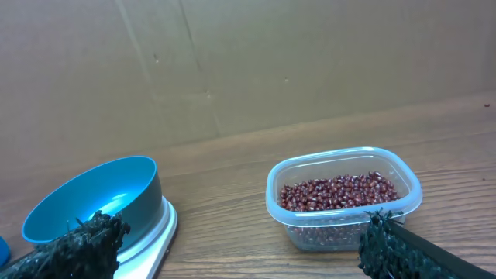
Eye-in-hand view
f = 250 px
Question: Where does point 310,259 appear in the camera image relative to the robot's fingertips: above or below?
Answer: below

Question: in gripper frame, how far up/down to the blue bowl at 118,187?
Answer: 17.1 centimeters down

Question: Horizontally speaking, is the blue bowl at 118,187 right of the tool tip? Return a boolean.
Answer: false

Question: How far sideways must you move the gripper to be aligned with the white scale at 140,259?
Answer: 13.3 centimeters left

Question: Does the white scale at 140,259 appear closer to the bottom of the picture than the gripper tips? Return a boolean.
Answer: true

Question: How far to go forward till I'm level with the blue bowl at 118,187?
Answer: about 26.4 centimeters

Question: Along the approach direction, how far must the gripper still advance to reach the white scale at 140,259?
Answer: about 14.8 centimeters

